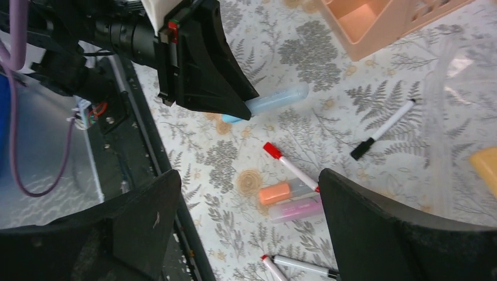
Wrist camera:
Between the pink highlighter at 304,208 and the orange highlighter at 483,157, the closer to the fingers is the pink highlighter.
The red-capped marker at 269,147 sits 21.8 centimeters from the gripper's fingertips.
